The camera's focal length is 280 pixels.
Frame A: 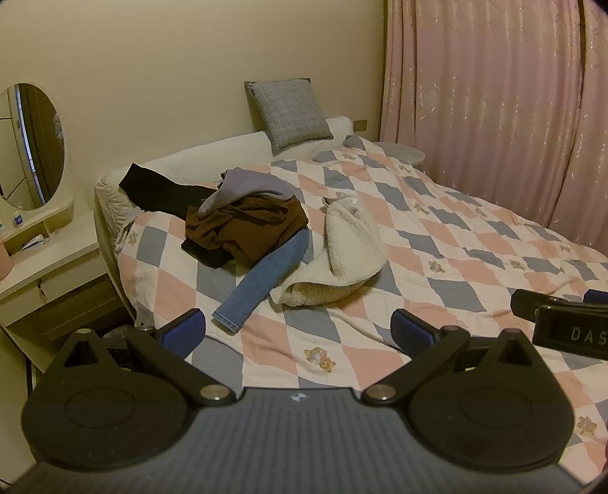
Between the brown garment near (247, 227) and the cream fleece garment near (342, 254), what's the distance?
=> 10.4 inches
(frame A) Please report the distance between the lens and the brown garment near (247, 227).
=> 29.2 inches
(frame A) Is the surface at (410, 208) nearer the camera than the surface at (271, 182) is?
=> no
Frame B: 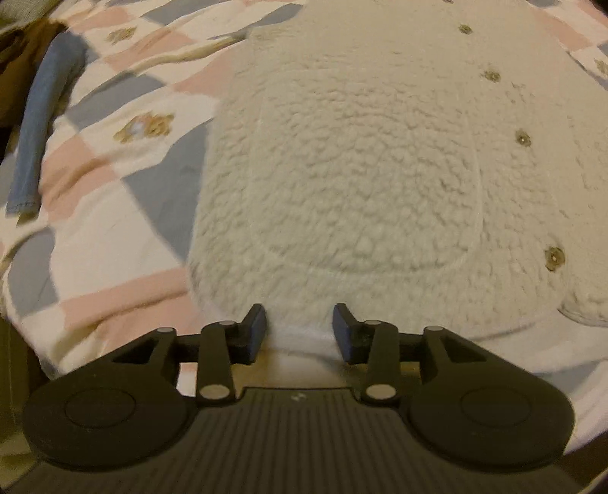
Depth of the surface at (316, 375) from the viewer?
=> 5.5 inches
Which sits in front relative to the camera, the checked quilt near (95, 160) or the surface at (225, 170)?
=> the surface at (225, 170)
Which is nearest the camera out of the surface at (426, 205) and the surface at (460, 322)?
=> the surface at (460, 322)
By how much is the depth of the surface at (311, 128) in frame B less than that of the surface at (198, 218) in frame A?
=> 25.3 inches
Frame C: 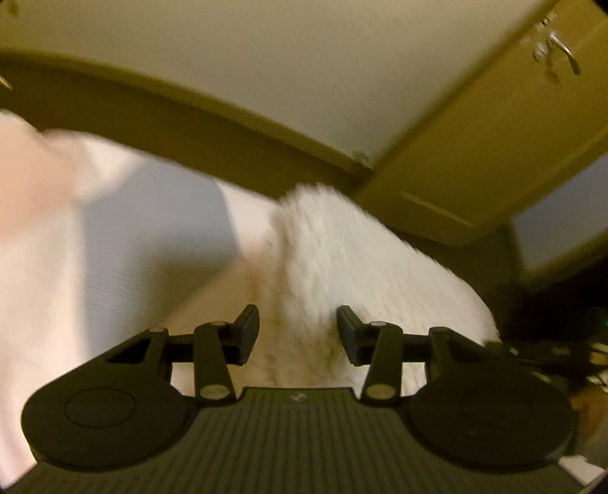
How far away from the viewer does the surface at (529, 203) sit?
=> 40.7 inches
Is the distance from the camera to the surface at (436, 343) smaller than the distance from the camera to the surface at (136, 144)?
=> yes
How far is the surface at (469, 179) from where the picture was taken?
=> 35.5 inches
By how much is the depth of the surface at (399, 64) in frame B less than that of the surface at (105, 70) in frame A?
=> 24.4 inches
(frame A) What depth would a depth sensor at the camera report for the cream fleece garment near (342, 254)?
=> 29.6 inches
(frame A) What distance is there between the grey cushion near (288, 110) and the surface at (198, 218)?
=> 33.7 inches
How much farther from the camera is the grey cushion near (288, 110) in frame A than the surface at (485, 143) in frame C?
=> 24.6 inches
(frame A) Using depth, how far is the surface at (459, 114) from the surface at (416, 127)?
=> 15.3 inches
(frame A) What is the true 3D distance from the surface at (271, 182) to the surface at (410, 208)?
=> 24.4 inches
